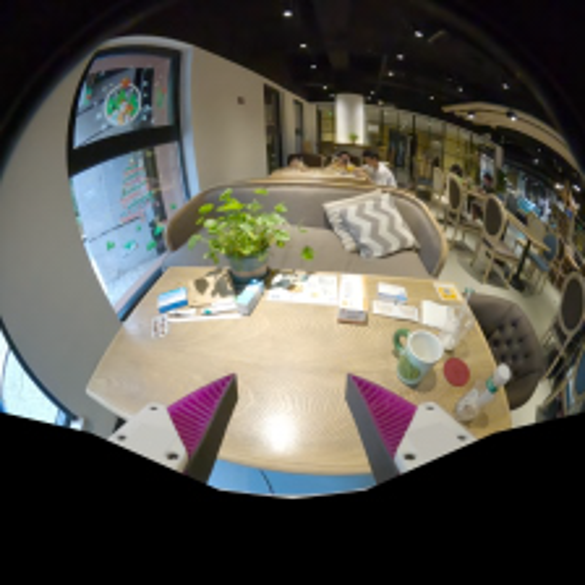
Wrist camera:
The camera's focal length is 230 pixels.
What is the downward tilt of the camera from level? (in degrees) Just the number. 39
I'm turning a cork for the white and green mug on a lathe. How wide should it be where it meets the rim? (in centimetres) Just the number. 7.8
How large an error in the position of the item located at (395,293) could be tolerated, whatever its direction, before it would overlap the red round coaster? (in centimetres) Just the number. 23.3
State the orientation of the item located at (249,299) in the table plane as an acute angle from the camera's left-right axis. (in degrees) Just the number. 71
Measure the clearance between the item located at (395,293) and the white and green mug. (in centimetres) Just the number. 21.0
